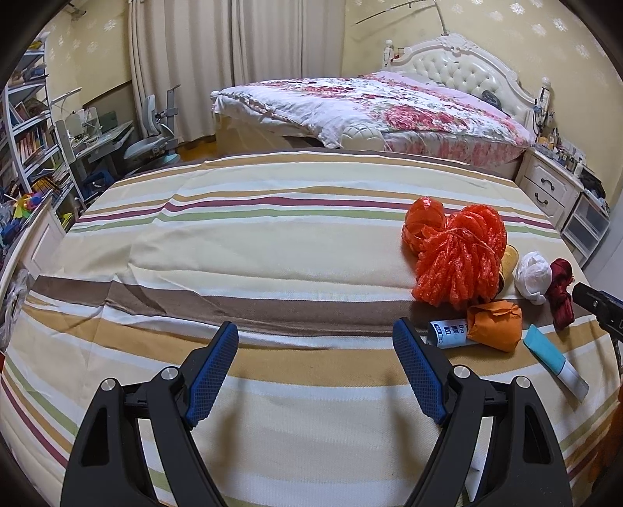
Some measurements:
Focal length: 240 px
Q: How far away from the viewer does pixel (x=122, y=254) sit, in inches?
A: approx. 7.4 inches
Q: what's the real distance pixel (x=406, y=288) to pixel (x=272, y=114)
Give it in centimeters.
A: approx. 73.2 centimeters
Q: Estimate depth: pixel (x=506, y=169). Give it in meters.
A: approx. 1.046 meters
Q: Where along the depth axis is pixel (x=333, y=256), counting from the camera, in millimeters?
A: approx. 188 millimeters
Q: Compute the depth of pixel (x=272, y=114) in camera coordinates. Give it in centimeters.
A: approx. 66.2 centimeters
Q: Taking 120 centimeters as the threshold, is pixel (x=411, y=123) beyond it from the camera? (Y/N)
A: N
